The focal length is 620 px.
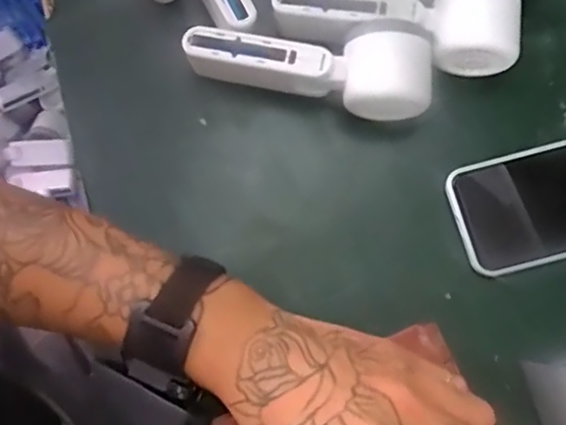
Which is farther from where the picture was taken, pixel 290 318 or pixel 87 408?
pixel 87 408

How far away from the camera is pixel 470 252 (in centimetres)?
41.7

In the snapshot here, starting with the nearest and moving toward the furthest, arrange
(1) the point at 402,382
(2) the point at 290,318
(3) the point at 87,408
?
1. (1) the point at 402,382
2. (2) the point at 290,318
3. (3) the point at 87,408

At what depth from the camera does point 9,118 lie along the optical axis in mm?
960

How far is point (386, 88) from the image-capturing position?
391 mm

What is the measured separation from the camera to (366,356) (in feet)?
1.079

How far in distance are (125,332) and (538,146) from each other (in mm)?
293

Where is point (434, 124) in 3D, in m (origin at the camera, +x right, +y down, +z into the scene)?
(0.106, -0.063, 0.436)

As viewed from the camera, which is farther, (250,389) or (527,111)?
(527,111)

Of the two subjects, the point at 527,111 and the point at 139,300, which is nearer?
the point at 139,300

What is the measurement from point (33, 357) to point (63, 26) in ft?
0.918

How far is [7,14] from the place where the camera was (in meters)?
0.904

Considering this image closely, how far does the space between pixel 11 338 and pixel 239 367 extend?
0.962ft

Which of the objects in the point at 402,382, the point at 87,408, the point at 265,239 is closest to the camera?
the point at 402,382

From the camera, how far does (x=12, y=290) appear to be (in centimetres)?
34.4

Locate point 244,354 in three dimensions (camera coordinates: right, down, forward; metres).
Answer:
(-0.020, 0.070, 0.325)

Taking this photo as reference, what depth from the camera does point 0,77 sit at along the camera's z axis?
3.115 ft

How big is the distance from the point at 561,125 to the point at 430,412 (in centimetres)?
23.6

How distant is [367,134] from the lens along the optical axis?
0.434 meters

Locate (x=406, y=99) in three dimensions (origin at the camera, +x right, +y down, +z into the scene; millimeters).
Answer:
(79, -73, 396)

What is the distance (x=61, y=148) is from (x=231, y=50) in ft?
1.974

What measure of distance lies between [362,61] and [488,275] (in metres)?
0.162

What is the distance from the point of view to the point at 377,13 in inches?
16.10
